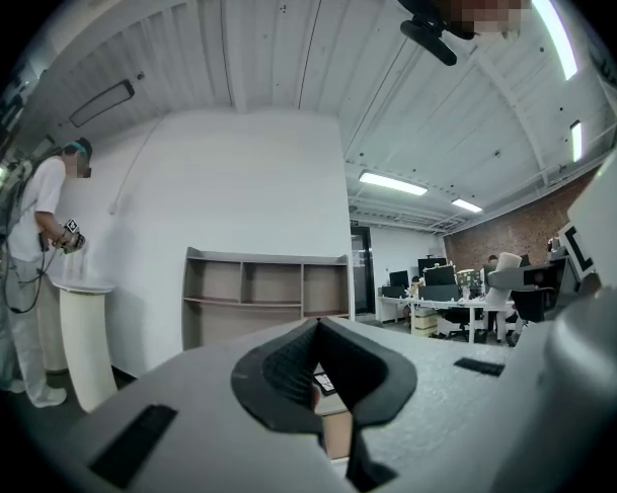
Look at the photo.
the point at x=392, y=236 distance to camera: 4.28m
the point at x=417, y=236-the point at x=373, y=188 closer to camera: the point at x=373, y=188
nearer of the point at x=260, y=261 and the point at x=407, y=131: the point at x=260, y=261
